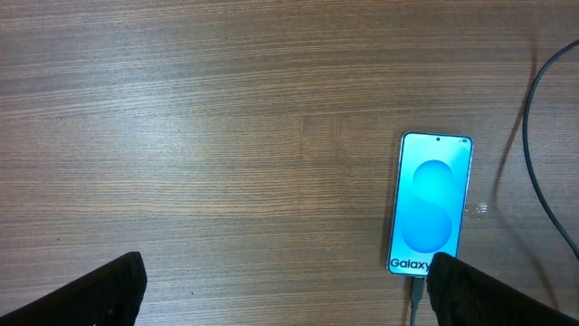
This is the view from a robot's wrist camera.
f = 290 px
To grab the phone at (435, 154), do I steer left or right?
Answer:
right
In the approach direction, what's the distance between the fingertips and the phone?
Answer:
approximately 19.0 centimeters
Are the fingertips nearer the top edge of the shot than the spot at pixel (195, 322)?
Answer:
yes
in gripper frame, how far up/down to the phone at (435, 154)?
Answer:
down 4.5 centimeters
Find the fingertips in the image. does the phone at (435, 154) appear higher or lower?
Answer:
higher
